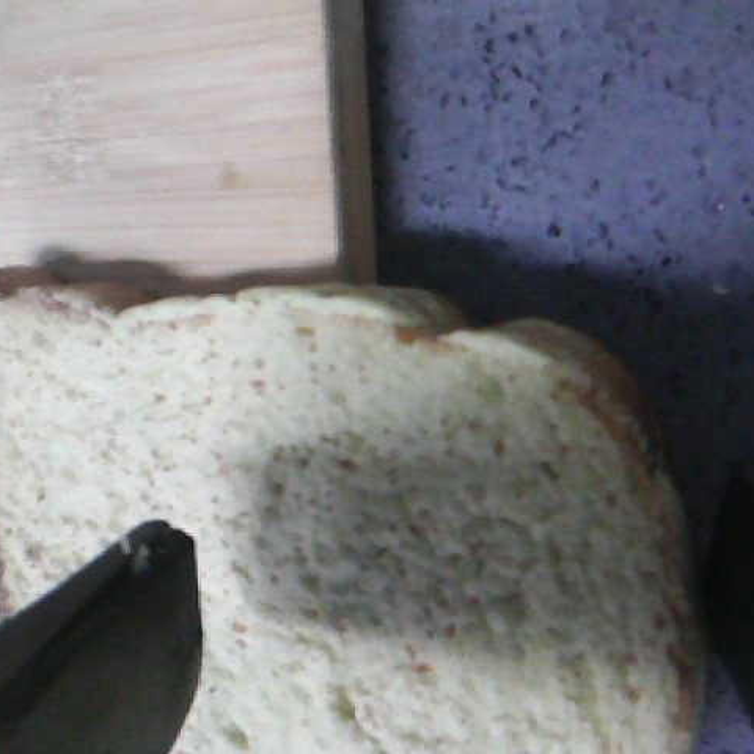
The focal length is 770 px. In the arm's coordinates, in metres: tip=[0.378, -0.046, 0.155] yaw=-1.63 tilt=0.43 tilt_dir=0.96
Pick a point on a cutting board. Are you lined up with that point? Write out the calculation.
Cutting board: at (124, 142)
Spot straight below the gripper: (484, 534)
Gap right in the picture ≈ -0.079 m
Gap up in the picture ≈ 0.071 m
Picture right, in the arm's axes = (cos(yaw), sin(yaw)) = (cos(-1.63), sin(-1.63)) = (-0.059, -0.998)
Picture up, in the arm's axes = (-sin(yaw), cos(yaw)) = (0.998, -0.059)
Move = gap right × picture right + gap up × picture up = -0.079 × (-0.059, -0.998) + 0.071 × (0.998, -0.059) = (0.076, 0.075) m
Target = tip + move = (0.378, -0.046) + (0.076, 0.075) = (0.454, 0.029) m
Distance to move = √(0.076² + 0.075²) = 0.107 m
Lined up (within 0.02 m)? 0.107 ≥ 0.02, so no
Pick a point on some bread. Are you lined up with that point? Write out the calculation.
Bread: at (329, 520)
Spot straight below the gripper: (484, 534)
Gap right in the picture ≈ -0.029 m
Gap up in the picture ≈ -0.001 m
Picture right, in the arm's axes = (cos(yaw), sin(yaw)) = (cos(-1.63), sin(-1.63)) = (-0.059, -0.998)
Picture up, in the arm's axes = (-sin(yaw), cos(yaw)) = (0.998, -0.059)
Move = gap right × picture right + gap up × picture up = -0.029 × (-0.059, -0.998) + (-0.001) × (0.998, -0.059) = (0.001, 0.029) m
Target = tip + move = (0.378, -0.046) + (0.001, 0.029) = (0.379, -0.017) m
Distance to move = √(0.001² + 0.029²) = 0.029 m
Lined up (within 0.02 m)? 0.029 ≥ 0.02, so no
